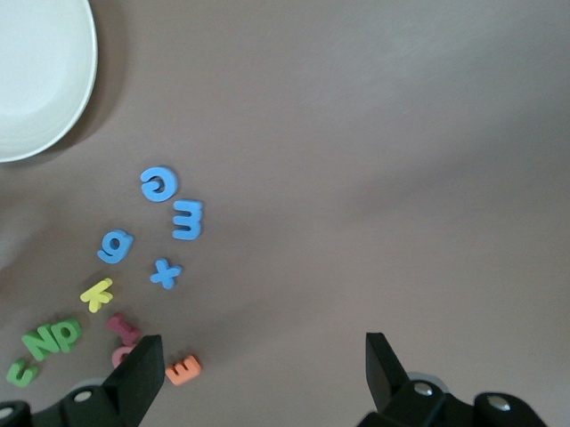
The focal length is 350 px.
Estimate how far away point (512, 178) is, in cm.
30.4
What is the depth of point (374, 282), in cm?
32.9
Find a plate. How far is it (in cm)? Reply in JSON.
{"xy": [48, 37], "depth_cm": 29.2}
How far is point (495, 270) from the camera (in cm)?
32.2
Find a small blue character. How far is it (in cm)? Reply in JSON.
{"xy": [116, 246], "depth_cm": 32.8}
